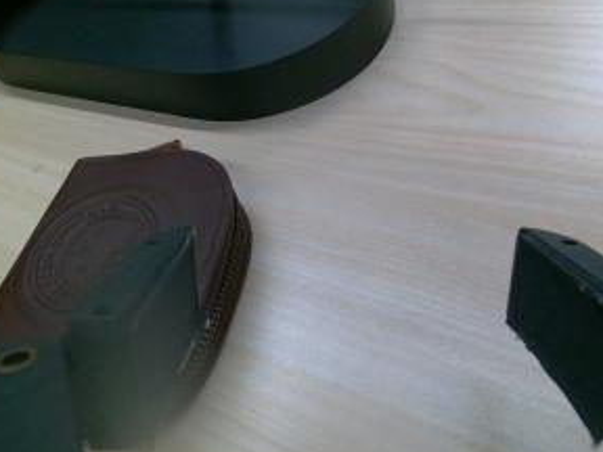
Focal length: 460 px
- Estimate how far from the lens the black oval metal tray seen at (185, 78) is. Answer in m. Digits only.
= 0.209
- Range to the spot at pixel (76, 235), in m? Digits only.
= 0.168
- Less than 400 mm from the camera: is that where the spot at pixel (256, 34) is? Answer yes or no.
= Yes.
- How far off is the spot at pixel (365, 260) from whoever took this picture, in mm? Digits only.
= 167
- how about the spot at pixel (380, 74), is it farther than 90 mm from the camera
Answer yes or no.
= Yes.
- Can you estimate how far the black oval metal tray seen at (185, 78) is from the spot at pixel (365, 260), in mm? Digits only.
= 118
